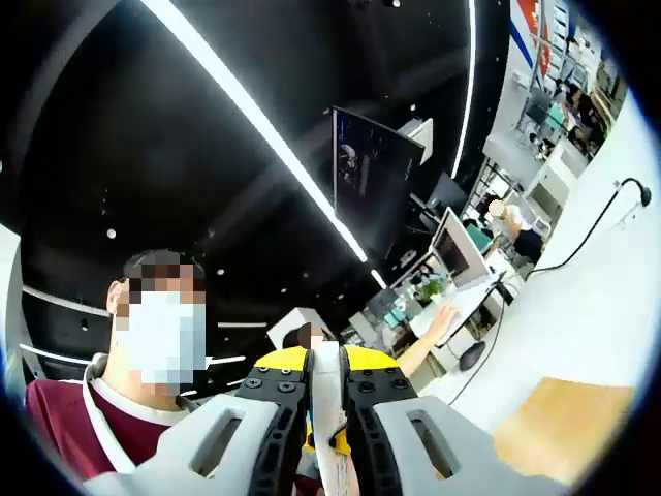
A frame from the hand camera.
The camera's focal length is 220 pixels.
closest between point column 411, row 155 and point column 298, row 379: Point column 298, row 379.
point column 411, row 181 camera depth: 698 millimeters.
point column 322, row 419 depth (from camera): 86 millimeters.
